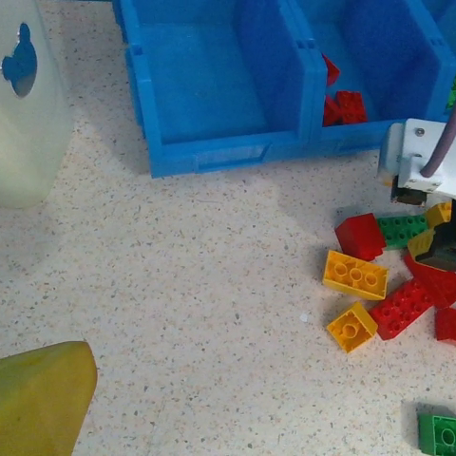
the yellow lego located at x=348, y=275 grasp width:
1.4 in
line length the red lego located at x=360, y=237 to the yellow lego located at x=348, y=275:
1.5 in
longest extent of the yellow lego located at x=348, y=275:
2.5 in
distance camera to the red lego located at x=360, y=237:
14.3 in
